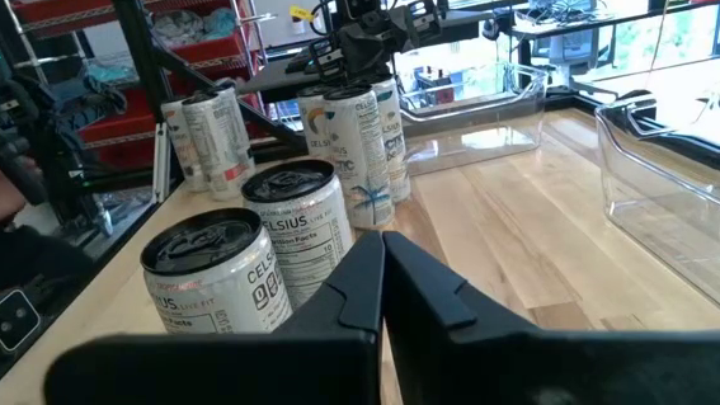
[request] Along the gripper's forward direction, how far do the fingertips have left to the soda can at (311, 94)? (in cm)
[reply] About 35.5 cm.
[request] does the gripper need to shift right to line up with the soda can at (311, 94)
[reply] No.
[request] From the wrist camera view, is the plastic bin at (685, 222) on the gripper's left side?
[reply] No.
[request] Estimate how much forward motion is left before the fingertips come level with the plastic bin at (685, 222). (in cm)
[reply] About 24.1 cm.
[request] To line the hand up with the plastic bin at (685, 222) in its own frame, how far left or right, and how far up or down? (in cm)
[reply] 30.1 cm to the right, 11.6 cm down.
